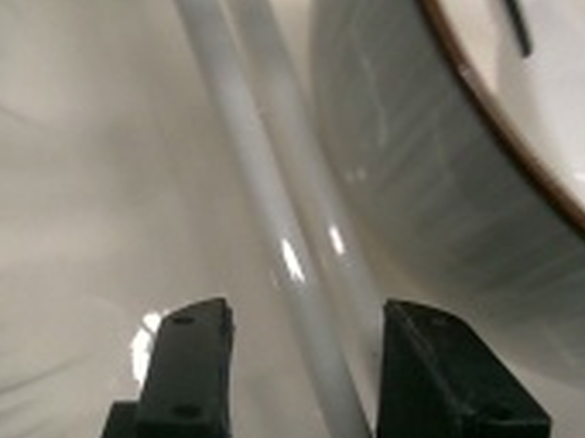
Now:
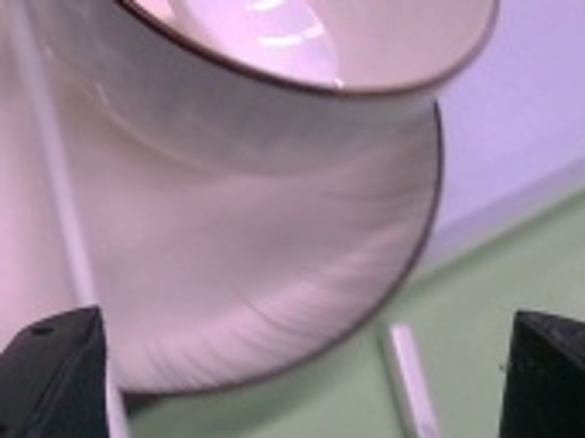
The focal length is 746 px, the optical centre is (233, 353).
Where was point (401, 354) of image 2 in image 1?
out of view
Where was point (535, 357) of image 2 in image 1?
on the gripper
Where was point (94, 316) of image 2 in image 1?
on the gripper
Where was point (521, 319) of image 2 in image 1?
on the gripper
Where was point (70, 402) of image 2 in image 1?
on the gripper
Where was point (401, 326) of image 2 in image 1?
out of view
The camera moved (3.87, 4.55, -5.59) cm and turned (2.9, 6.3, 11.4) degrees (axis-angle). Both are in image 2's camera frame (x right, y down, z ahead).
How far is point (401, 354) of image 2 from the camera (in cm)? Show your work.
Same point in image 1: out of view, so can't triangulate
Depth by eye ≈ 21.4 cm
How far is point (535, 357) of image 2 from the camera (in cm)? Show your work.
Same point in image 1: it moves with the camera, so can't triangulate
Depth by eye ≈ 9.6 cm
